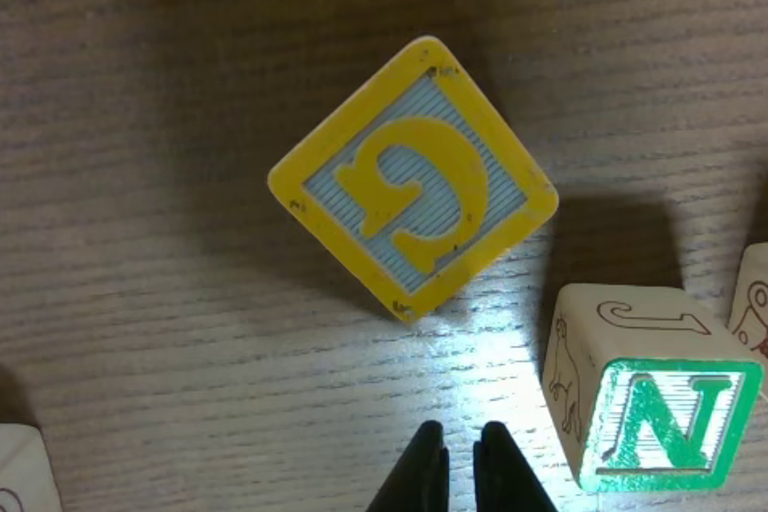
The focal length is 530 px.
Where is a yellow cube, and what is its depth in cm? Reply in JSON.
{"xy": [412, 184], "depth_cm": 7.2}
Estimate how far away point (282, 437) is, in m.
0.123
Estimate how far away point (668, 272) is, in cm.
11.4
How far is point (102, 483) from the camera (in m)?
0.124
